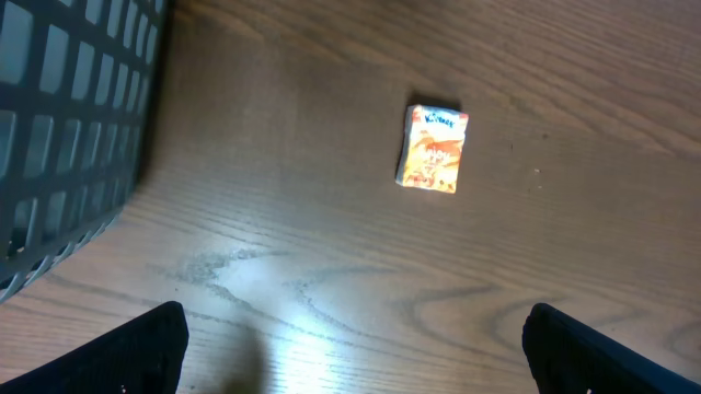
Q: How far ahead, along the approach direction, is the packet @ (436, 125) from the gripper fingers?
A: approximately 23.5 cm
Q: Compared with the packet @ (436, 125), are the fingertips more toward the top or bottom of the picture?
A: bottom
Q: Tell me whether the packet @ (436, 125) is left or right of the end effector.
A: right
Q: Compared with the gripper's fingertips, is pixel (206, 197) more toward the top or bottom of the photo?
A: top
